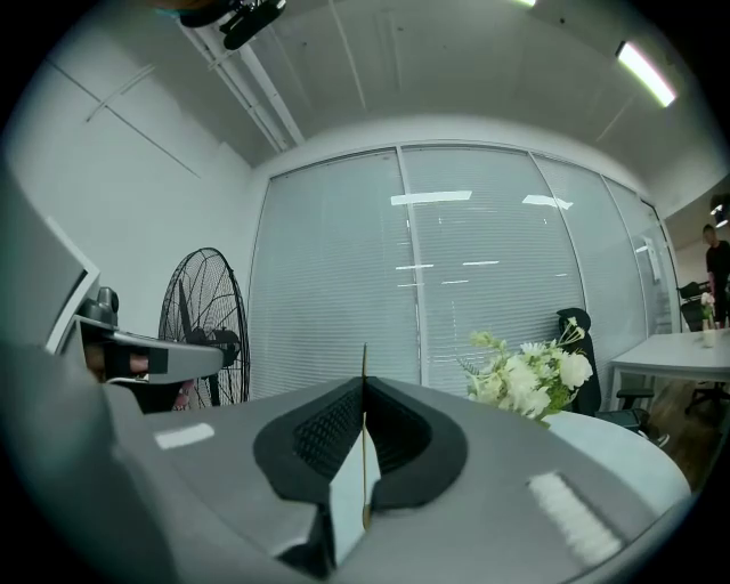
- camera depth of pixel (297, 178) (centimetres): 115.4
- pixel (455, 259) z distance from camera (centimetres): 81.2
- pixel (479, 245) observed depth (centimetres): 79.7
- farthest of pixel (219, 355) and pixel (316, 361): pixel (316, 361)
- camera depth of pixel (469, 160) (centimetres): 89.9
- straight-line distance pixel (455, 259) to pixel (479, 245) (centimetres): 16.4
- camera depth of pixel (362, 346) (centimetres): 83.5
